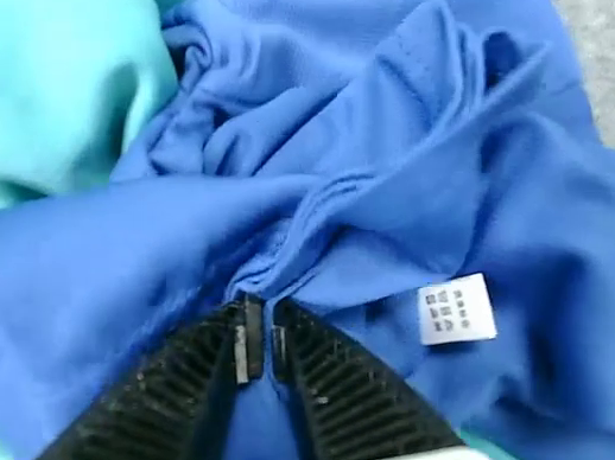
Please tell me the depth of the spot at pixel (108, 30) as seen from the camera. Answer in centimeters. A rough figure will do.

14

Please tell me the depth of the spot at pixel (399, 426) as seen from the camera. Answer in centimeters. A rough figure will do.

9

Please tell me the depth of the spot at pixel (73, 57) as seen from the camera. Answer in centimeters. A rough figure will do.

14

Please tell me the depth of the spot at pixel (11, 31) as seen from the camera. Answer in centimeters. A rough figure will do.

14

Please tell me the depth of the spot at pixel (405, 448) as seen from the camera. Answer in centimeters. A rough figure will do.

8

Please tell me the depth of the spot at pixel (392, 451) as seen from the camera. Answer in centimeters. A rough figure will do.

8

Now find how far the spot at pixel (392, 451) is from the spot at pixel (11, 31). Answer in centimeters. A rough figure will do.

13

